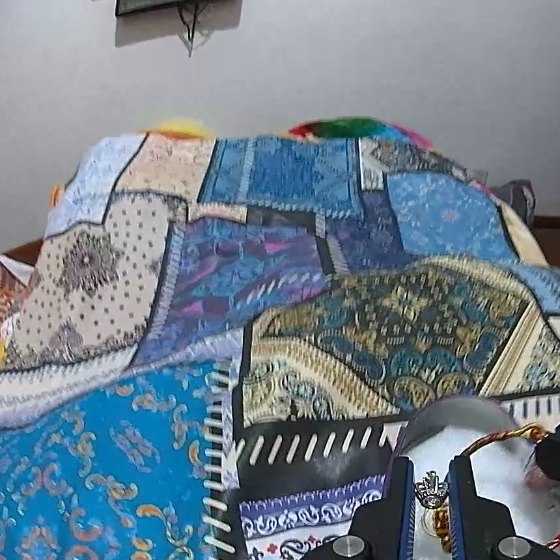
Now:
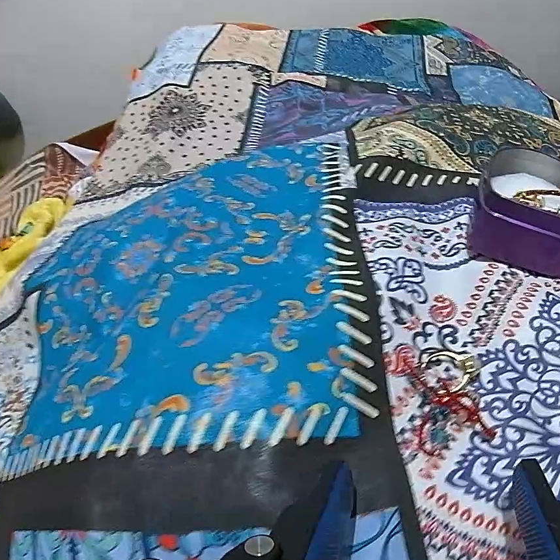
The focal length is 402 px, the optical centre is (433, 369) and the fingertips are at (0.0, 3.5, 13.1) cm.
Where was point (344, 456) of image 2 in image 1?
out of view
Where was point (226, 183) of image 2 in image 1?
[109, 443]
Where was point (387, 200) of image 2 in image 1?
[279, 494]
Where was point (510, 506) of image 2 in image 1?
out of view
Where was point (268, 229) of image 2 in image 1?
[154, 536]
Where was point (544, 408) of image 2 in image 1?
out of view
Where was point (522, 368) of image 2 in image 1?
out of view
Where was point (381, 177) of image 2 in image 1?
[270, 457]
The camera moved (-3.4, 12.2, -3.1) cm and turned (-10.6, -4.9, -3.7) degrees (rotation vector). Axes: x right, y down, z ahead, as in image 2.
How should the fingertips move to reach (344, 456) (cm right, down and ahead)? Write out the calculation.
Match in image 1: out of view, so can't triangulate
Estimated depth ≈ 13.7 cm
Right of the camera ≈ -3.1 cm
Down from the camera ≈ 3.1 cm
Offset = (right, down, depth) − fingertips = (-3.1, 3.1, 13.7) − (0.0, 3.5, 13.1) = (-3.1, -0.4, 0.6) cm
Is that point where the fingertips would close? maybe
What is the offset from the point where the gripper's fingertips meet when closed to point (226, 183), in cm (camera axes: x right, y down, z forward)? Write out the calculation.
Match in image 1: (109, 443)
Lens distortion: too large to triangulate
Estimated depth ≈ 22.1 cm
Right of the camera ≈ -13.9 cm
Down from the camera ≈ -12.4 cm
Offset = (right, down, depth) − fingertips = (-13.9, -12.4, 22.1) − (0.0, 3.5, 13.1) = (-13.9, -15.9, 9.0) cm
Is that point where the fingertips would close? no
